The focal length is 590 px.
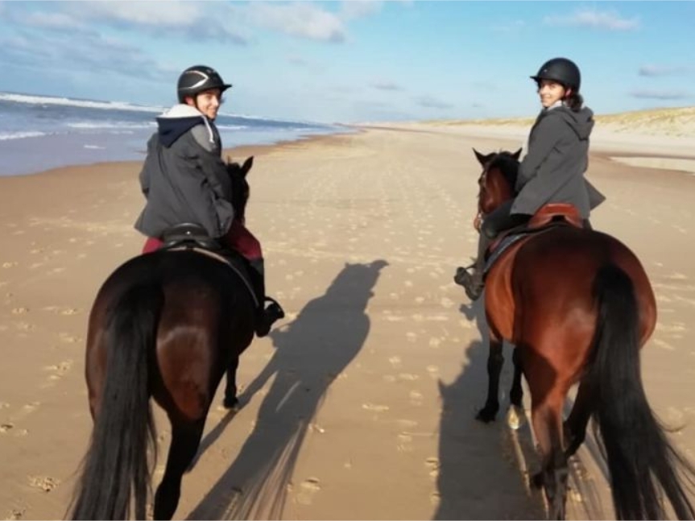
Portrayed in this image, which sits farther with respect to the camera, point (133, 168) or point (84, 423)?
point (133, 168)

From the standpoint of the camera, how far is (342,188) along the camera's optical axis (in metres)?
17.8

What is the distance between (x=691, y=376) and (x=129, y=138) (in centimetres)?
3340

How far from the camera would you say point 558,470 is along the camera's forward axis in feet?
11.3

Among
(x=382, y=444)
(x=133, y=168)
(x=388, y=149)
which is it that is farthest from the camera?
(x=388, y=149)

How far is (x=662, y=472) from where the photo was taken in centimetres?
319

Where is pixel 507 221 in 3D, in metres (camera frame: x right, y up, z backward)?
(1.28, 0.32, -4.76)

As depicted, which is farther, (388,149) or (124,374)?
(388,149)

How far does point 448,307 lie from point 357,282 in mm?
1530

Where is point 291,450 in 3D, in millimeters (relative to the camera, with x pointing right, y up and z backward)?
(-422, -1424, -4453)

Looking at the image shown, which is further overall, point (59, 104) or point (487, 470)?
point (59, 104)

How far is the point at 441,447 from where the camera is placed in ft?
14.9

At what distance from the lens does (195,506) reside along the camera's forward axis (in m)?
3.80

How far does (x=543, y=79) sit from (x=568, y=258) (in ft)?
5.68

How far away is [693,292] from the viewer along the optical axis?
27.9 ft

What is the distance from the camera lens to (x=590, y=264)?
133 inches

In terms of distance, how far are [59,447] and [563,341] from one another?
3572mm

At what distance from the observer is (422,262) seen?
987 cm

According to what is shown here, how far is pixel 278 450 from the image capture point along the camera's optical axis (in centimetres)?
446

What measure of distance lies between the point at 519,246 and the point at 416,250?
21.4 ft

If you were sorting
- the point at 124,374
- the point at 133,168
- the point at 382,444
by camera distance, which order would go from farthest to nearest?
the point at 133,168, the point at 382,444, the point at 124,374

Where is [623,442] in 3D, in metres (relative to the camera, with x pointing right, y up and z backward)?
(1.50, -0.99, -3.22)

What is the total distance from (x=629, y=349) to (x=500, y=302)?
1.18m
